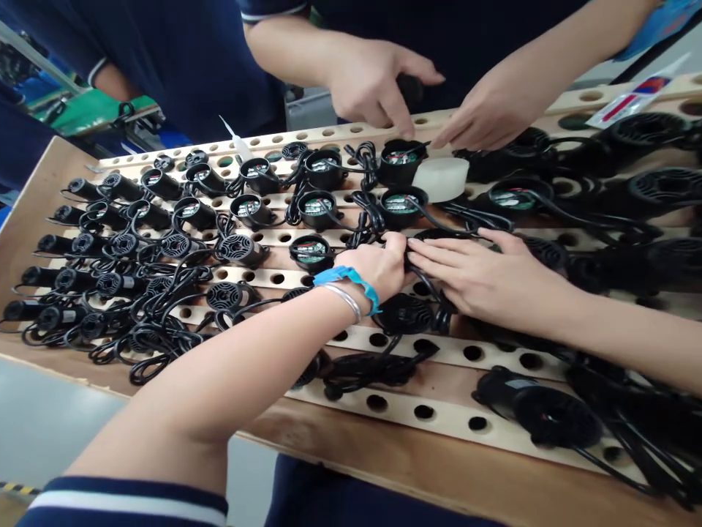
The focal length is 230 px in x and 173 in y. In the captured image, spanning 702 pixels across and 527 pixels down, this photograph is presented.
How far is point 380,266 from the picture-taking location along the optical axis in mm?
276

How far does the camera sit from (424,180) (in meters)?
0.37

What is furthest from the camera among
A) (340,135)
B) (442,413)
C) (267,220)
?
(340,135)

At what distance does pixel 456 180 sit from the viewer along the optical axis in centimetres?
37.3

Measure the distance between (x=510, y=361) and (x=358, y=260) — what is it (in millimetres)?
241

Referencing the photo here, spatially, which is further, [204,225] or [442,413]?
[204,225]

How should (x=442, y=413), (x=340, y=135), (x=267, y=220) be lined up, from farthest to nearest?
(x=340, y=135), (x=267, y=220), (x=442, y=413)

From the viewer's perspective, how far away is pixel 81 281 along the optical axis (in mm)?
329

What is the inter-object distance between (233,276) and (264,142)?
39.4 centimetres

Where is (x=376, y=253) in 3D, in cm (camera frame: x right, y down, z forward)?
(2.5, -1.5, 29.0)

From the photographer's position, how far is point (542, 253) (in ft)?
1.08

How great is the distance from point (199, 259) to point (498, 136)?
1.541 feet

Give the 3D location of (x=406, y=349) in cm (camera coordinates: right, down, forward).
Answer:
(6.7, 14.9, 34.4)

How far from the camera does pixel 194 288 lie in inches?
13.60

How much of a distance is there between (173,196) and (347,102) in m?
0.40

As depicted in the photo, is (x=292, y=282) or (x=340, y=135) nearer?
(x=292, y=282)

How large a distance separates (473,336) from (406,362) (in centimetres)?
9.3

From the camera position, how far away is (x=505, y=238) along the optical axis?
280 mm

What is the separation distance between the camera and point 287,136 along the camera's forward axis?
0.47 metres

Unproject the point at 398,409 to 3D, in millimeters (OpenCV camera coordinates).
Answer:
(53, 239, 321)

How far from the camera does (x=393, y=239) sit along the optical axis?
12.25 inches

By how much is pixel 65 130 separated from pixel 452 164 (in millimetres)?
1485
